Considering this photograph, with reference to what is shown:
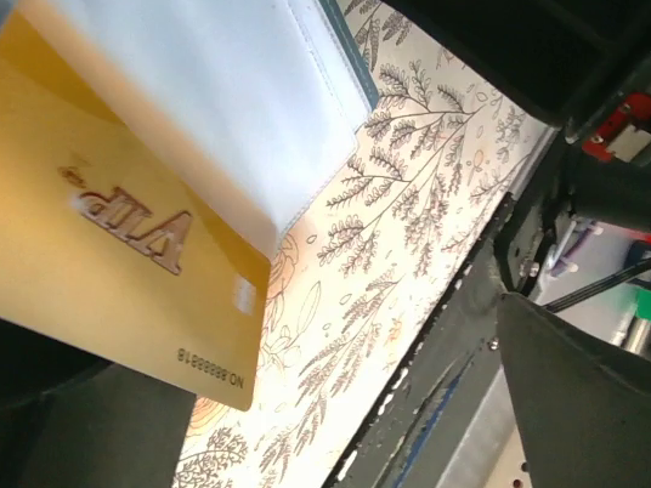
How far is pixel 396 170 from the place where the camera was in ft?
0.68

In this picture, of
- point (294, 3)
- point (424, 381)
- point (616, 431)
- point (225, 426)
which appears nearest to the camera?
point (616, 431)

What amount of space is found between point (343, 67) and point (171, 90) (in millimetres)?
59

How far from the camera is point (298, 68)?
0.478 feet

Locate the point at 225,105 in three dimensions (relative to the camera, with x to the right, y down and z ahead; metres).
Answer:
(-0.025, -0.035, 0.132)

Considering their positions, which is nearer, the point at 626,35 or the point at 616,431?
the point at 616,431

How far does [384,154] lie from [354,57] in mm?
46

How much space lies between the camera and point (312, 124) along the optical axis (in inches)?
6.19

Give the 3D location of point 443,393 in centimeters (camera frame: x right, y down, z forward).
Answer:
(7.1, 8.9, 30.8)

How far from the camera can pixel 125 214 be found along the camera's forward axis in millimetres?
103

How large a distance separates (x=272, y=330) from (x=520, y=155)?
190 mm

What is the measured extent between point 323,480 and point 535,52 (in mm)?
195

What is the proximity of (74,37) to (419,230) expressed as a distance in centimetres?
16.5

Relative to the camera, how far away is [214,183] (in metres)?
0.13

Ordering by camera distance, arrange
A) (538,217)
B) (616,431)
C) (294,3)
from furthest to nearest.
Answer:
1. (538,217)
2. (294,3)
3. (616,431)

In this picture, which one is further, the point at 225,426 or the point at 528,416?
the point at 225,426

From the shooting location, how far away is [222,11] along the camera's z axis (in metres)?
0.12

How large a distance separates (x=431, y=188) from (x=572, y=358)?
146mm

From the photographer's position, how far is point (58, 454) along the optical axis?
0.08 m

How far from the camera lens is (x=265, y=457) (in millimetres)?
200

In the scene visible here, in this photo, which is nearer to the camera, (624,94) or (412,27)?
(624,94)

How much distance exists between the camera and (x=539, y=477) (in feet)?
0.36

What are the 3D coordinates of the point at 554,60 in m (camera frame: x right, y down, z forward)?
(0.058, -0.047, 0.127)
